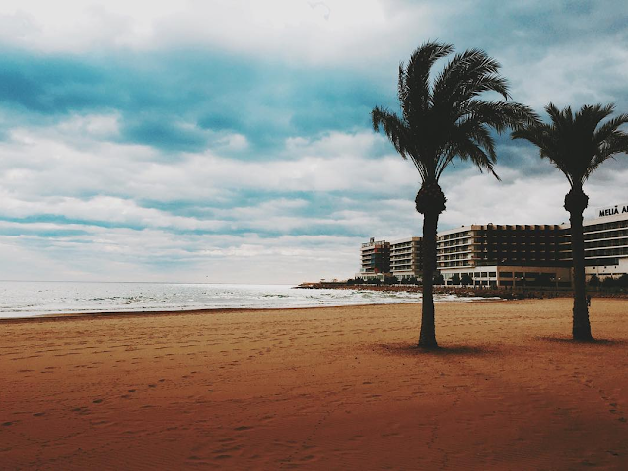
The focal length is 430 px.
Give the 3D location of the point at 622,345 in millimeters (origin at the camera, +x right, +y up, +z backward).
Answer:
(10106, -3603, -14058)

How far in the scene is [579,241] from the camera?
15371 millimetres

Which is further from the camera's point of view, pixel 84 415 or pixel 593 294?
pixel 593 294

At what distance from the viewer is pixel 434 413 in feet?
22.6

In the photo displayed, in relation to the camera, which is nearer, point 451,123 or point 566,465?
point 566,465

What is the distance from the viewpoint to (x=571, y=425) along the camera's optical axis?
635 centimetres

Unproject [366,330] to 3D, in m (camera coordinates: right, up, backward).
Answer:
(2.29, -4.18, -18.83)

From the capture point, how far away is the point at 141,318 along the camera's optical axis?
2828 cm

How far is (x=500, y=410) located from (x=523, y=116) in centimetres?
1053

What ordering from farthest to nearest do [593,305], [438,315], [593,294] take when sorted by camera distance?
1. [593,294]
2. [593,305]
3. [438,315]

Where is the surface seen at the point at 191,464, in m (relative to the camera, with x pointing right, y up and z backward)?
(-1.44, -2.70, -5.05)

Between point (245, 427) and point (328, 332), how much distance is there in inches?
471

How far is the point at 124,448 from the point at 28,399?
358cm

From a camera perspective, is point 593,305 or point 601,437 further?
point 593,305

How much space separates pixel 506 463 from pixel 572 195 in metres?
13.2

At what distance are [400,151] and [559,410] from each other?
9959 mm

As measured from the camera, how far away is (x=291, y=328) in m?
19.8

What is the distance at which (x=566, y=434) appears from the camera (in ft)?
19.7

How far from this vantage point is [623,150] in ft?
50.8

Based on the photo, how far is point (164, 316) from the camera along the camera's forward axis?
30.1 meters

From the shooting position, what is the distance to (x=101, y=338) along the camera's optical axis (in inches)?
664

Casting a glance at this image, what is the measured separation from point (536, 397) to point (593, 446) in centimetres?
232

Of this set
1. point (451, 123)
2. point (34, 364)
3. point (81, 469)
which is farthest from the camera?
point (451, 123)
